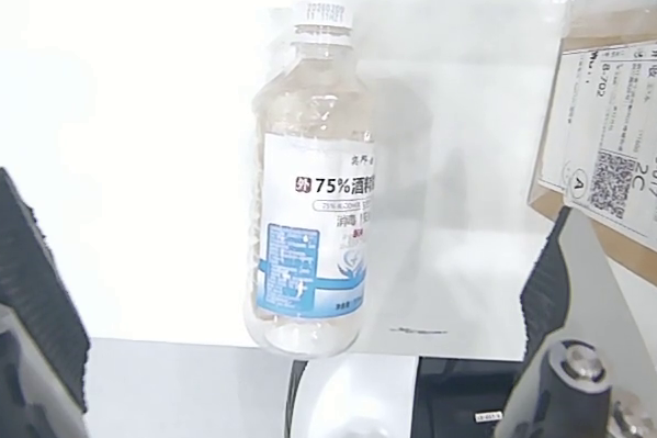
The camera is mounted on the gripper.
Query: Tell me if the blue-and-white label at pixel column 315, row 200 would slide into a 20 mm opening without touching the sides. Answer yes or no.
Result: no
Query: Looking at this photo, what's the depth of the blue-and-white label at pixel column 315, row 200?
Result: 247 mm.
